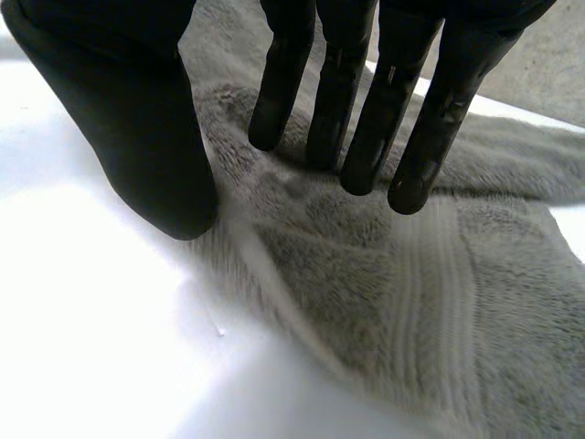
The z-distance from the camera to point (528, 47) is 53.2 cm.
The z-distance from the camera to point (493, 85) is 57.7 cm.
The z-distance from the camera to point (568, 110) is 52.6 cm.
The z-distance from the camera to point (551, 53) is 51.8 cm.
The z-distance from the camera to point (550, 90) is 53.2 cm.
